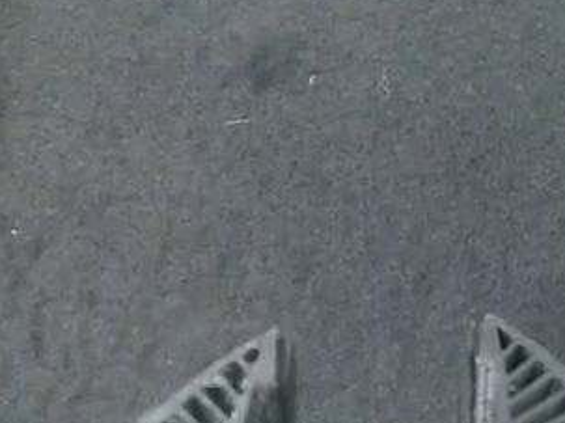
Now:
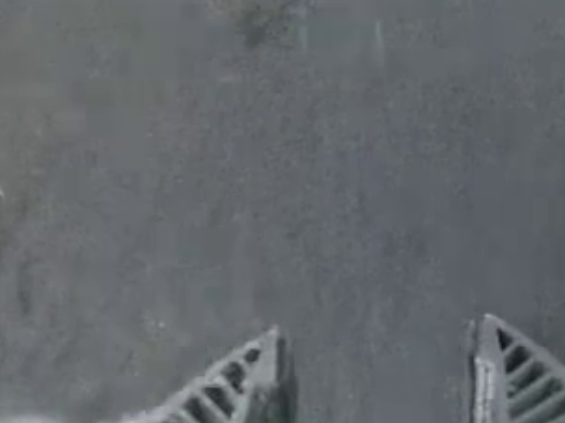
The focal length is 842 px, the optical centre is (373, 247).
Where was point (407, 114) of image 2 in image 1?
[414, 157]
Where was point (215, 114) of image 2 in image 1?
[225, 157]
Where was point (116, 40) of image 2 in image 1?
[128, 82]
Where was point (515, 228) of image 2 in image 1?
[520, 272]
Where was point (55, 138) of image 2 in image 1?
[67, 180]
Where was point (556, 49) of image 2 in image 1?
[561, 93]
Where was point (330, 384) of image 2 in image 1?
out of view
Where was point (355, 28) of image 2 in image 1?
[362, 72]
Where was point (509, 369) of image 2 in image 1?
on the gripper
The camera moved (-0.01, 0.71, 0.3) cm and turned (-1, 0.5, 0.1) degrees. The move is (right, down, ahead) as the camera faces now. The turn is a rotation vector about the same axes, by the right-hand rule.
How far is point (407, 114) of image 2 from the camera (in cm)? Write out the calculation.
In image 1: (414, 157)
Lens distortion: small
With the camera's turn undone = (414, 157) rotated by (1, -0.5, -0.1) degrees = (407, 142)
Disparity in y = 142 - 114 = 28 px
Pixels from centre = 142 - 247 = -105 px
Depth = (focal length * move down - pixels from centre * move ahead) / disparity = (842 * 0.71 - (-105) * 0.3) / 28 = (597.82 - (-31.5)) / 28 = 629.32 / 28 = 22.5 cm
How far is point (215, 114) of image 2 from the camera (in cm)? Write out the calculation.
In image 1: (225, 157)
Lens distortion: small
With the camera's turn undone = (225, 157) rotated by (1, -0.5, -0.1) degrees = (217, 142)
Disparity in y = 142 - 114 = 28 px
Pixels from centre = 142 - 247 = -105 px
Depth = (focal length * move down - pixels from centre * move ahead) / disparity = (842 * 0.71 - (-105) * 0.3) / 28 = (597.82 - (-31.5)) / 28 = 629.32 / 28 = 22.5 cm
